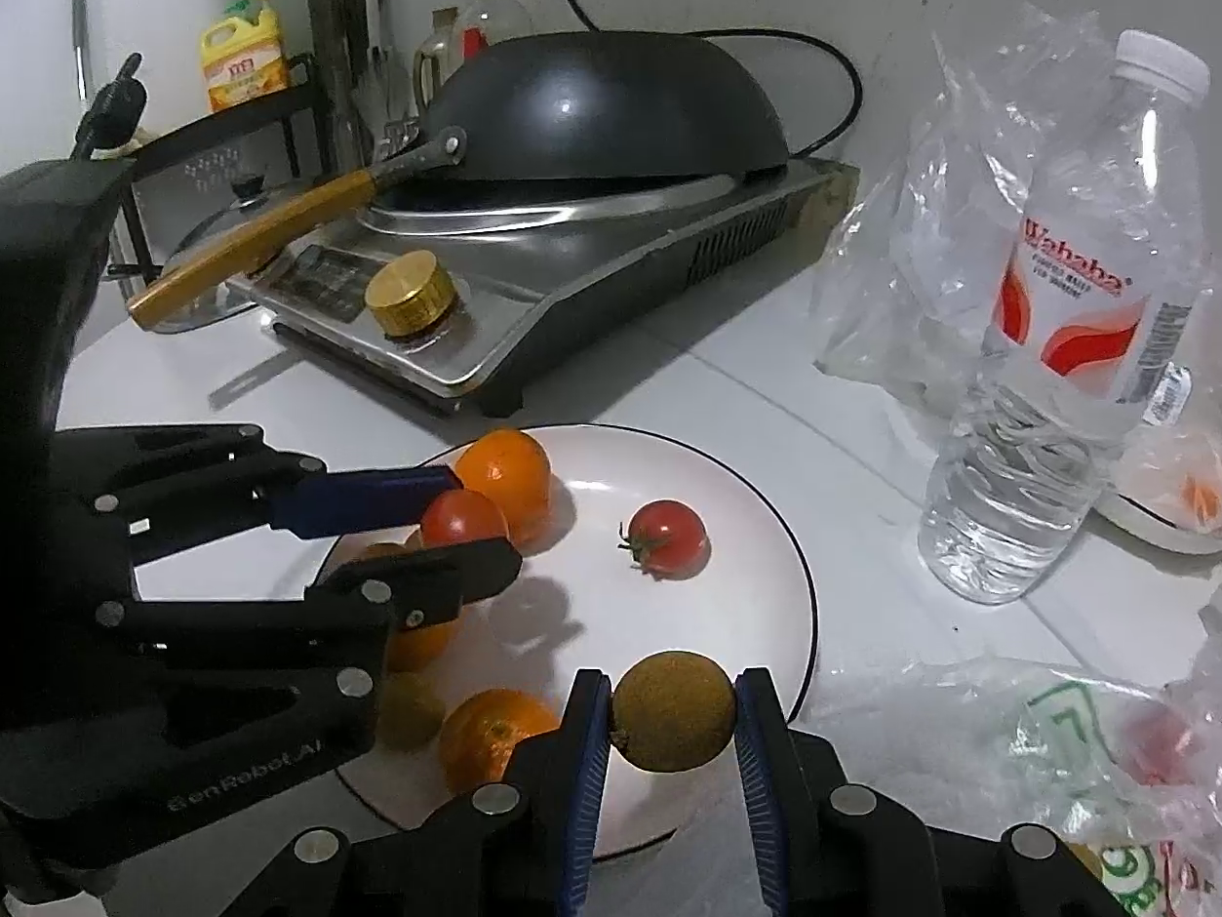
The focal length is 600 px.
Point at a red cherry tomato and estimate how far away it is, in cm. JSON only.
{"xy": [665, 535], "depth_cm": 21.7}
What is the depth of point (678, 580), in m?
0.23
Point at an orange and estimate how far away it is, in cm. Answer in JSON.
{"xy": [481, 733], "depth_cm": 15.0}
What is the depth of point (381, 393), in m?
0.33
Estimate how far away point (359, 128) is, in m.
0.74
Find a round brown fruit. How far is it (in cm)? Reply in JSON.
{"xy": [676, 697], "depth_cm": 11.1}
